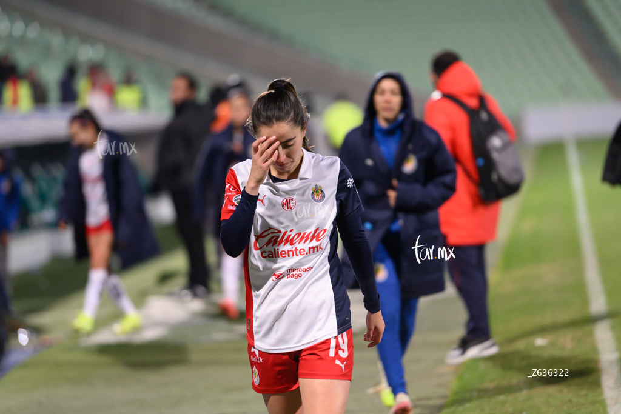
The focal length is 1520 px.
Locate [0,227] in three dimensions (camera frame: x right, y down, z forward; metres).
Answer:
(-2.98, 0.20, 14.62)

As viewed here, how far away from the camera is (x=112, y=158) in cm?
1304

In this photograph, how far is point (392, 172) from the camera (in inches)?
332

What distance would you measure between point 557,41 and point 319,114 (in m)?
13.5

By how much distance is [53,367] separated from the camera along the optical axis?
11766mm

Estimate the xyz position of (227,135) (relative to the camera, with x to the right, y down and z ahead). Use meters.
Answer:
(-0.80, -0.68, 14.53)

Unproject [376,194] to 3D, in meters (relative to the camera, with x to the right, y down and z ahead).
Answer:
(0.37, -0.07, 8.45)

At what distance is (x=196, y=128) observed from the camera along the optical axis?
53.3 ft

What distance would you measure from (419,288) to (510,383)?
116 cm

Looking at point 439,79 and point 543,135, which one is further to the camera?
point 543,135

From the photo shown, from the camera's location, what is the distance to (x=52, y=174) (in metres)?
25.9

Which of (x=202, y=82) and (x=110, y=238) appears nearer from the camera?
(x=110, y=238)

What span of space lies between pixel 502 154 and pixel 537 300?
422cm

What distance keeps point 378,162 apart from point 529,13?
2323 inches

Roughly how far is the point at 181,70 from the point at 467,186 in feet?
159

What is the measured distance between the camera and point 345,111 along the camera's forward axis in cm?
2331

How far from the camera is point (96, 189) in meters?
13.2

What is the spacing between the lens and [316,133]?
46125 millimetres

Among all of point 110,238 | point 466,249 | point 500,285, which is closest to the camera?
point 466,249

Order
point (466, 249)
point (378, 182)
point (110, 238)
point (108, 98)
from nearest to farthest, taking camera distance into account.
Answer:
point (378, 182) → point (466, 249) → point (110, 238) → point (108, 98)

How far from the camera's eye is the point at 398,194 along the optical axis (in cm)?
829

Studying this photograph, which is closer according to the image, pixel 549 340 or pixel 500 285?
pixel 549 340

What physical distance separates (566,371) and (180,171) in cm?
765
